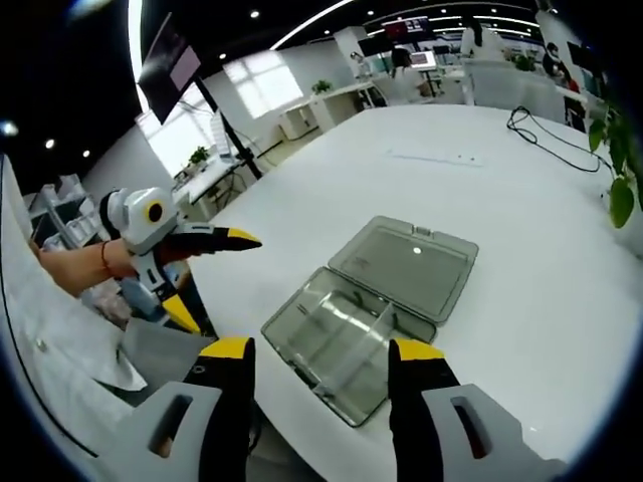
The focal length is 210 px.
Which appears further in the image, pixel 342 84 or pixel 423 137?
pixel 342 84

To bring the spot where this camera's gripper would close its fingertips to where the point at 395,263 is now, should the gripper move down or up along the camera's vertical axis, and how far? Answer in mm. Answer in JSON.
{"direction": "up", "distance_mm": 40}

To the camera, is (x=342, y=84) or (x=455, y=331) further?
(x=342, y=84)

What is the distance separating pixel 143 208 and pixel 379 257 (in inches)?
11.42

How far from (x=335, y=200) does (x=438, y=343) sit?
1.144 ft

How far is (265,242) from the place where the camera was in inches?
17.51

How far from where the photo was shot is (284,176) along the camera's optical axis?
2.274ft

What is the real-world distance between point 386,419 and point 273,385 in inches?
5.52

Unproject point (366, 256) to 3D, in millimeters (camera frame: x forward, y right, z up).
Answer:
(273, 57, -14)

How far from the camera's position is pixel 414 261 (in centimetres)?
24.1

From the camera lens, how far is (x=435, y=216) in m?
0.302

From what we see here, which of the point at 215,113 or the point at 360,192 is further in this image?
the point at 215,113

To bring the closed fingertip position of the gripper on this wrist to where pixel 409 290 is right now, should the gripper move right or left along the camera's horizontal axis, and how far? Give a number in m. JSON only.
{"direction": "right", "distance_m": 0.091}

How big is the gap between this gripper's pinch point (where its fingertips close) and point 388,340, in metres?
0.115

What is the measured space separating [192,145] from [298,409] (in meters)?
5.016

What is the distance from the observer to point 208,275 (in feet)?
1.490

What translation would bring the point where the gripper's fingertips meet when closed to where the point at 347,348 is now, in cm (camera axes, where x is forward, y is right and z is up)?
(9.6, 2.4, -5.6)

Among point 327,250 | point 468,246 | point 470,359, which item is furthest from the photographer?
point 327,250

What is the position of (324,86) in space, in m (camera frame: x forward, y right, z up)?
(3.421, 0.033, 3.215)

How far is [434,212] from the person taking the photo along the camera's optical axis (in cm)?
30.9

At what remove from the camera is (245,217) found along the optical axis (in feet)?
1.933

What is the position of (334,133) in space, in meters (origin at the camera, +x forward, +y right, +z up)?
(0.876, 0.053, 0.517)

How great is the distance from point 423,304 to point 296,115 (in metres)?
4.989

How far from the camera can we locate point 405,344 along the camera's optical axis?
0.304 feet

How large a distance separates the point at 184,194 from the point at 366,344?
2206mm

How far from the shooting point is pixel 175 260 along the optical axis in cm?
25.0

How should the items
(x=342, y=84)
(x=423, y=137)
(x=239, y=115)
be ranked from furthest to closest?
(x=342, y=84) > (x=239, y=115) > (x=423, y=137)
